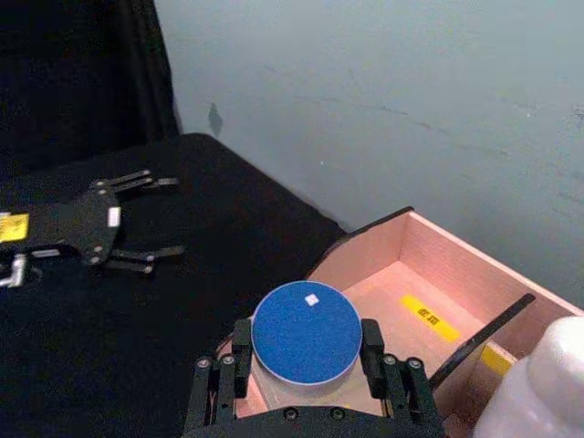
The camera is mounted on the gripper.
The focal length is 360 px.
Input: Camera-to-lid seen at (306, 331) range?
Output: 15.1 cm.
Input: Camera-wise, the point at (251, 284) or the point at (42, 224), which is closer?
Output: The point at (42, 224).
Input: How far off is the point at (101, 339) from the lid seen at (306, 331)?
Output: 30.8 cm.
Input: Verify: the point at (350, 133) has smaller depth from the camera than the point at (571, 144).
Output: No.
Input: Length of the straight line joining the point at (42, 224) and the point at (571, 144)?
Output: 41.4 cm.
Input: Range to the point at (243, 300)?
Output: 40.9 cm.
Input: How much further from the camera does the point at (101, 339) appear to be than the point at (455, 38)?
Output: 7.6 cm.
Input: Measure the point at (455, 38) to the point at (350, 133), straight line.
Output: 16.5 cm.
